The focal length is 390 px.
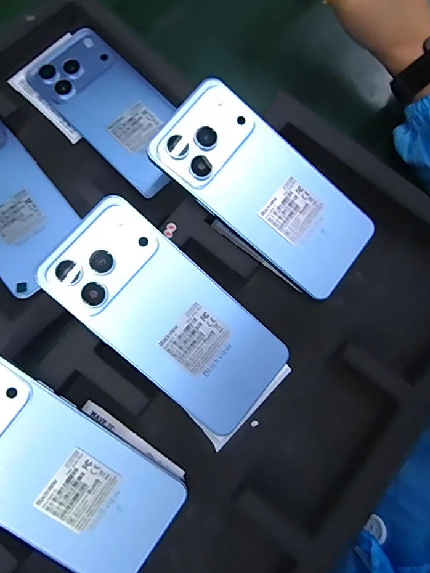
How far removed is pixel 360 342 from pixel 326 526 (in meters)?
0.116

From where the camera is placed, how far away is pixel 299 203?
0.281 meters

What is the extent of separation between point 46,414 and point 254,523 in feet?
0.469

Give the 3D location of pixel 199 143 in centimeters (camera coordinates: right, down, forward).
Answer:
(-1.0, -9.7, 26.5)

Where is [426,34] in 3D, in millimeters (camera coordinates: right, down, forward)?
(159, -190, 295)

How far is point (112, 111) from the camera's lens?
0.338 m

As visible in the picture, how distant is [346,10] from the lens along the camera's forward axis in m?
0.298

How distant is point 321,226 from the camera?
28.3 cm

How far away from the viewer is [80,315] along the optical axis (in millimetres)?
245

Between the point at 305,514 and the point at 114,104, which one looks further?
the point at 114,104

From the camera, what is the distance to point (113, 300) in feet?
0.821

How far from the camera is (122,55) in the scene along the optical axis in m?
0.344

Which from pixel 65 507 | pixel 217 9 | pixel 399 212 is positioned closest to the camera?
pixel 65 507

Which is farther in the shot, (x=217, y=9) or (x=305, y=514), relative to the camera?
(x=217, y=9)

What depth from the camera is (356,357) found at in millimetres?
263

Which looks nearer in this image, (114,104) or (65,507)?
(65,507)

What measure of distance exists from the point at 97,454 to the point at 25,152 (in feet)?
0.808

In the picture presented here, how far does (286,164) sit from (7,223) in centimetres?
22.2

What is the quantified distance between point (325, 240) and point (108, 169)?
0.189 meters

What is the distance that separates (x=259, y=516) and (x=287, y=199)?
0.207m

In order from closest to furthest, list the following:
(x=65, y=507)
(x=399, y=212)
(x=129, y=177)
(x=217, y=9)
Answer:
(x=65, y=507)
(x=399, y=212)
(x=129, y=177)
(x=217, y=9)

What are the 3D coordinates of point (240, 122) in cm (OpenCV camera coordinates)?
(1.8, -11.5, 27.5)

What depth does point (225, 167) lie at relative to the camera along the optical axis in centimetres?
27.0
